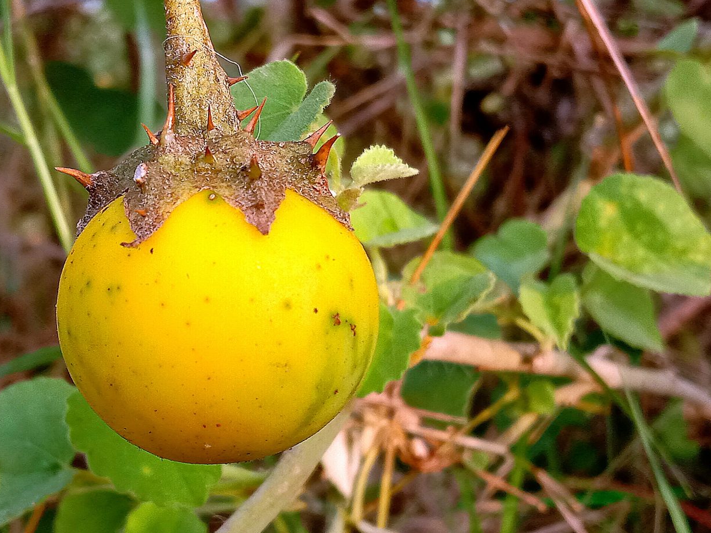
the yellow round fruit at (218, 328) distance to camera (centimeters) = 10.9
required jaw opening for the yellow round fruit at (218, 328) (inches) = 1.1
